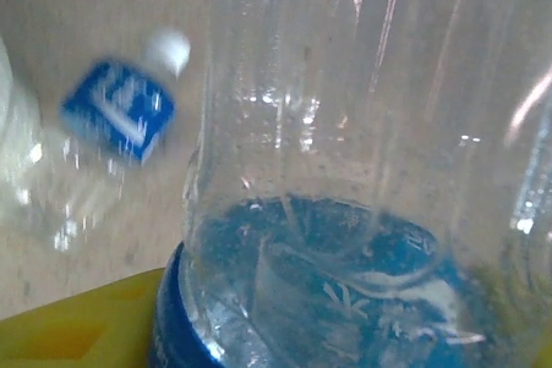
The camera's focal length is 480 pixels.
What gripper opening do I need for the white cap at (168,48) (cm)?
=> 2.9 cm
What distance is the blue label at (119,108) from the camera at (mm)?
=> 294 mm
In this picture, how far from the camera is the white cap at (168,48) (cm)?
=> 33.2 cm
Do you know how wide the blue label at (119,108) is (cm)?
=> 6.0 cm
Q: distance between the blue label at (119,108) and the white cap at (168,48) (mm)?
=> 60 mm
